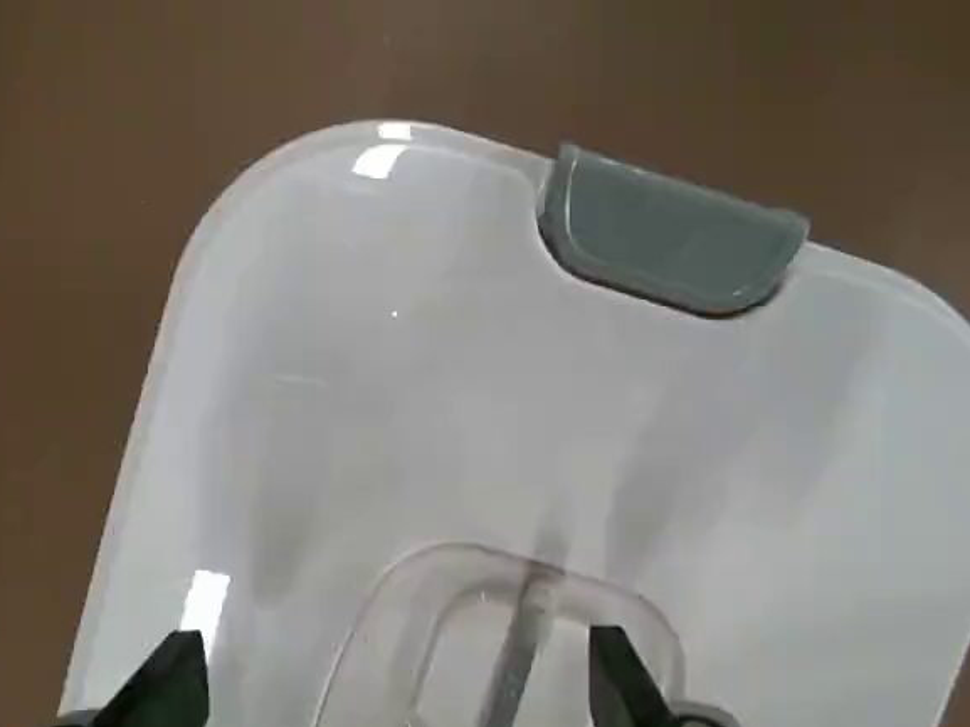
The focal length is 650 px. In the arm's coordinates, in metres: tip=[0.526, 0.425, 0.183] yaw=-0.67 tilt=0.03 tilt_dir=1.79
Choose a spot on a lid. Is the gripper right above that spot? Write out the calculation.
Lid: pixel (437, 382)
Where the gripper would land: (410, 595)
Error right in the picture ≈ 0.009 m
Error up in the picture ≈ 0.058 m
Picture right, in the arm's axes = (cos(yaw), sin(yaw)) = (cos(-0.67), sin(-0.67)) = (0.784, -0.621)
Picture up, in the arm's axes = (-sin(yaw), cos(yaw)) = (0.621, 0.784)
Move = error right × picture right + error up × picture up = 0.009 × (0.784, -0.621) + 0.058 × (0.621, 0.784) = (0.043, 0.040) m
New position = tip + move = (0.526, 0.425) + (0.043, 0.040) = (0.569, 0.465) m
Length of the move = √(0.043² + 0.040²) = 0.059 m
Lined up (within 0.02 m)? 0.059 ≥ 0.02, so no
